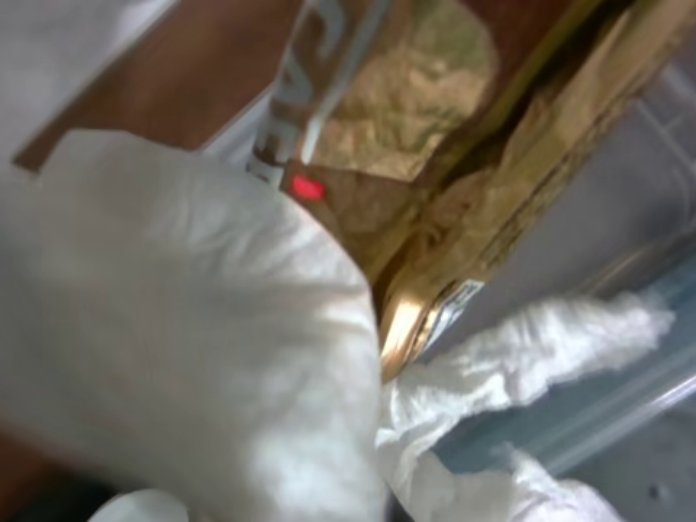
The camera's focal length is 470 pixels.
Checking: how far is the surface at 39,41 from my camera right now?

290 mm

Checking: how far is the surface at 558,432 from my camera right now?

281 mm

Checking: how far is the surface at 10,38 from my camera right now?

283 mm

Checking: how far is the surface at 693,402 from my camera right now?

270 mm

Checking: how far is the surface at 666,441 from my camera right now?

273 mm

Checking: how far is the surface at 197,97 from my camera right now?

311 mm

